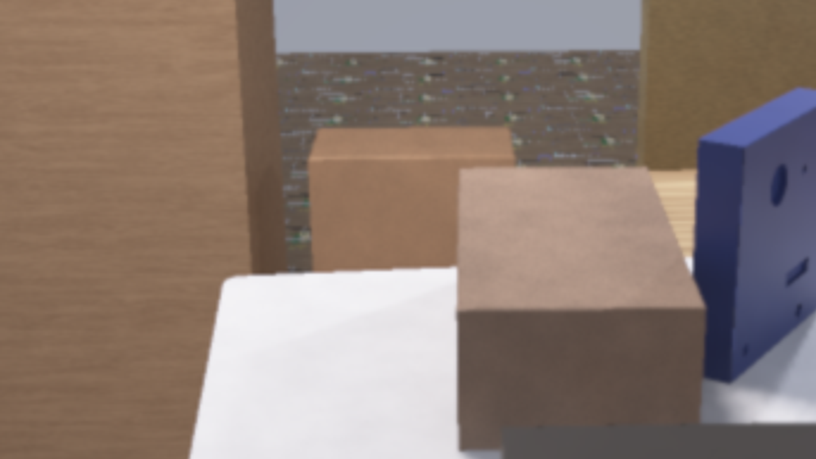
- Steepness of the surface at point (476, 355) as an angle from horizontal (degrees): 90°
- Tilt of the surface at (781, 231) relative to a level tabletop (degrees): 90°
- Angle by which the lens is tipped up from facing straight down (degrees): 71°
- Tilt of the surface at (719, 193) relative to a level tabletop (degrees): 90°
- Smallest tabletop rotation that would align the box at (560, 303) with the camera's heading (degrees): 3°
